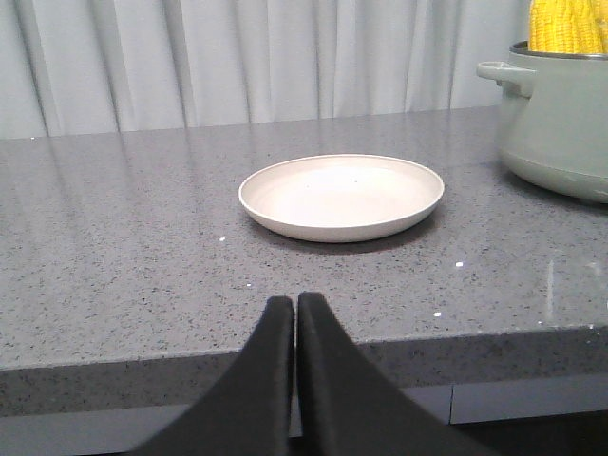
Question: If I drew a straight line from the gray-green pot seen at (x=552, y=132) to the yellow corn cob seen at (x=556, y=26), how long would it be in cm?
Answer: Roughly 12.7 cm.

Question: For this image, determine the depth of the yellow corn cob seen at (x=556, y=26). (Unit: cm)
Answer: Looks like 46.8 cm.

